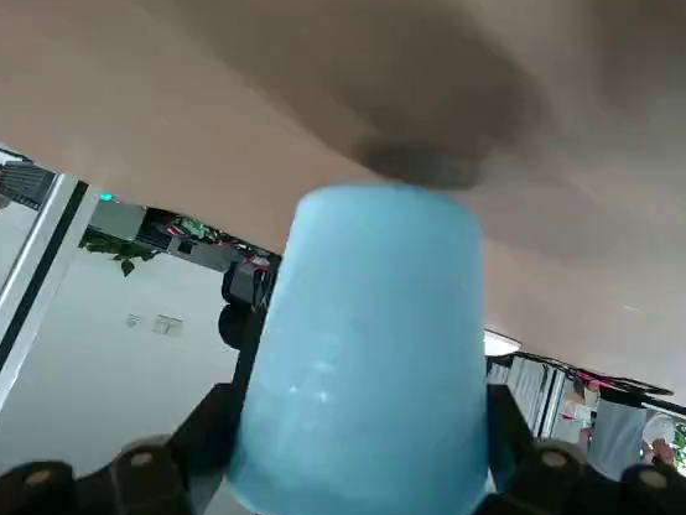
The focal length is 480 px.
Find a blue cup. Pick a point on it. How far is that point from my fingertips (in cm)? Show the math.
Where the fingertips would meet: pixel (365, 396), depth ≈ 15.6 cm
Blue cup: pixel (362, 437), depth ≈ 10.6 cm
Forward = object depth − fingertip depth = 10.6 − 15.6 = -5.0 cm
Right of the fingertips ≈ 0.2 cm
Down from the fingertips ≈ -0.7 cm
Distance = √(forward² + right² + down²) = √((-5.0)² + 0.2² + (-0.7)²) = 5.1 cm
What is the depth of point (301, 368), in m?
0.116
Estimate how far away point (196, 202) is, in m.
0.415
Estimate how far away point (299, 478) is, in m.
0.108
